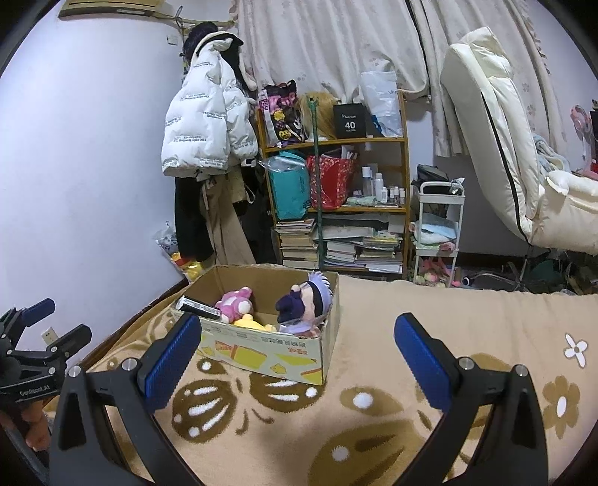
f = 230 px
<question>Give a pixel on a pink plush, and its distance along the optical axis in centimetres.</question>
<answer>x=236, y=305, 35 centimeters</answer>
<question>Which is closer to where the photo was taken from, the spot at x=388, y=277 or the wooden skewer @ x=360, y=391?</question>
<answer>This photo doesn't show any wooden skewer.</answer>
